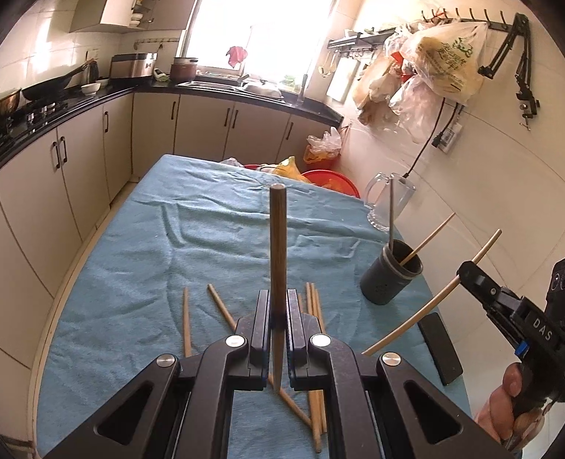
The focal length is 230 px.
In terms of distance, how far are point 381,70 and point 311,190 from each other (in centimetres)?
78.4

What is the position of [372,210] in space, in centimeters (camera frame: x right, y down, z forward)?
(25.6, -5.7, 60.6)

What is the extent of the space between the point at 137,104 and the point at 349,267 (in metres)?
1.600

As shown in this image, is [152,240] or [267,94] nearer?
[152,240]

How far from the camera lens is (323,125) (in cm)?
139.8

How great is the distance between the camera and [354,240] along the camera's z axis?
0.509m

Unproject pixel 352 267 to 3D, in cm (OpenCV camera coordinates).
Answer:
(14.1, 7.6, 43.8)

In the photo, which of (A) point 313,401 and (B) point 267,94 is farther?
(B) point 267,94

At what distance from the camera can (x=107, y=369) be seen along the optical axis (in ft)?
0.526

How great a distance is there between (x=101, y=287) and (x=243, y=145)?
1384 mm

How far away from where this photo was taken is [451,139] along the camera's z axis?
0.536m

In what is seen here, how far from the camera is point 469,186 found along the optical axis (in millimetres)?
482

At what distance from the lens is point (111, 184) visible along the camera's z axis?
1172mm

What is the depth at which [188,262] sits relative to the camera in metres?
0.321

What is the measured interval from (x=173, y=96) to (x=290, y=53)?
41.69 inches

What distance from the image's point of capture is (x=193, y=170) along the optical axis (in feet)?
1.721

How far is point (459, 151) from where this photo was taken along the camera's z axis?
516mm

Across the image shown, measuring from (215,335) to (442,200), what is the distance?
71.8 cm

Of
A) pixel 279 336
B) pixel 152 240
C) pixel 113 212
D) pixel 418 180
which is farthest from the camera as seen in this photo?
pixel 113 212

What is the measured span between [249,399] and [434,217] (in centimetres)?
70.7

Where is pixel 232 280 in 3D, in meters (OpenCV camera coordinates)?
(-0.075, 0.077, 0.326)

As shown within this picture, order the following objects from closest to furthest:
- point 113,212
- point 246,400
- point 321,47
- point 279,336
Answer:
point 279,336 → point 246,400 → point 113,212 → point 321,47
